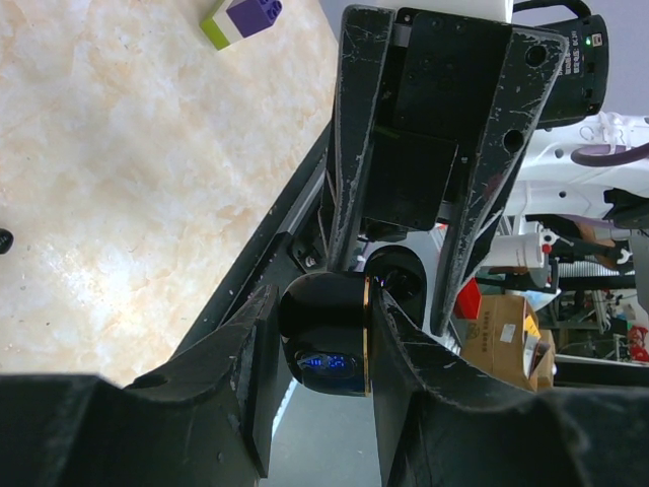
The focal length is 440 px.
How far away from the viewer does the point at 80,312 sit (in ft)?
1.102

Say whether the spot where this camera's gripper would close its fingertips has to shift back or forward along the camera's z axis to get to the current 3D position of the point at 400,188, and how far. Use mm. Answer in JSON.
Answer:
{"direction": "forward", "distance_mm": 70}

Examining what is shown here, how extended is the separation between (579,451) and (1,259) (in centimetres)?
35.6

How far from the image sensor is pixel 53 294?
321 millimetres

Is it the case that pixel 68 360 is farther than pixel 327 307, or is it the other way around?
pixel 68 360

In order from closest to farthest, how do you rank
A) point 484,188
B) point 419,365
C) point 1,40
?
1. point 419,365
2. point 484,188
3. point 1,40

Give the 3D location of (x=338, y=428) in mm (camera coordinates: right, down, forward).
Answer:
(18, 250, 590)

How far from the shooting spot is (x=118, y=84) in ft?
1.240

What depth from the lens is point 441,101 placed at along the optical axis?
19.6cm

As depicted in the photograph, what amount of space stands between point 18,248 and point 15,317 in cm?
4.8

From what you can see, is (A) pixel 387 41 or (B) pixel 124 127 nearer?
(A) pixel 387 41

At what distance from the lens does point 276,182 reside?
1.774ft

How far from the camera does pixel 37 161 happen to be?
1.049 feet

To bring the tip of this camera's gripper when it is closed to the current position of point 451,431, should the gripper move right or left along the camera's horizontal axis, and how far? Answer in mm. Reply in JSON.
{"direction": "right", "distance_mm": 17}

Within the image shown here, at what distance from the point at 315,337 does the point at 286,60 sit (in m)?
0.525

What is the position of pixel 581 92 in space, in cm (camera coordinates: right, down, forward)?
(14.4, -8.5, 24.5)

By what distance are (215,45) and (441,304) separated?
424 mm

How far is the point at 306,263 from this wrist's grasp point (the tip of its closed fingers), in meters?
0.412

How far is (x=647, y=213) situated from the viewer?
409 mm

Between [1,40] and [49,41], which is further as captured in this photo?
[49,41]

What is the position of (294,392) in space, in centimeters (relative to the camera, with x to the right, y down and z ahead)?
(-3.6, 17.8, 52.6)

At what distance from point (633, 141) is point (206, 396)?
15.92 inches

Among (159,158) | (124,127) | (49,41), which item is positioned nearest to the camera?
(49,41)

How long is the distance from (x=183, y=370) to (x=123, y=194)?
1.097ft

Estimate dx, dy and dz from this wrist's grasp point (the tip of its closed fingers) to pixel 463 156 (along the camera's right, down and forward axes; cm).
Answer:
(6.6, -6.0, 5.6)

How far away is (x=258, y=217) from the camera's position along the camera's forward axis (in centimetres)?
51.0

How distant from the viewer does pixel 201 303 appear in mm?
432
